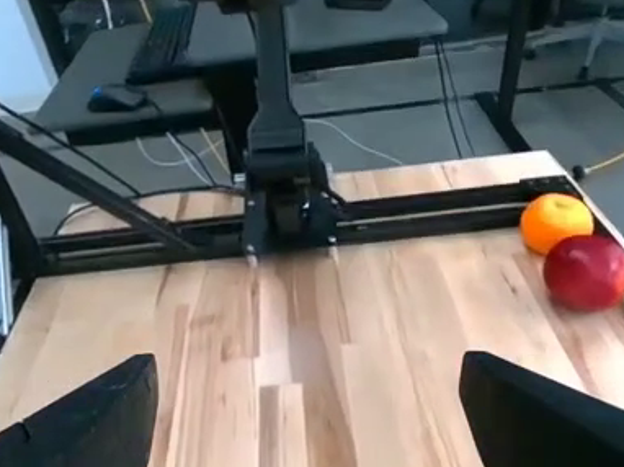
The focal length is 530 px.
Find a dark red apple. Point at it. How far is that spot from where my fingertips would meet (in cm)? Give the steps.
Where the fingertips would meet: at (318, 372), depth ≈ 10.9 cm
Dark red apple: at (588, 268), depth ≈ 53.3 cm
Ahead = object depth - fingertip depth = 53.3 - 10.9 = 42.4 cm
Right of the fingertips ≈ 31.4 cm
Down from the fingertips ≈ -3.2 cm
Total distance = √(ahead² + right² + down²) = √(42.4² + 31.4² + (-3.2)²) = 52.9 cm
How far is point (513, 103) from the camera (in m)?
2.825
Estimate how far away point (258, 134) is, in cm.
62.1
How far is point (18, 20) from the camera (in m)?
3.099
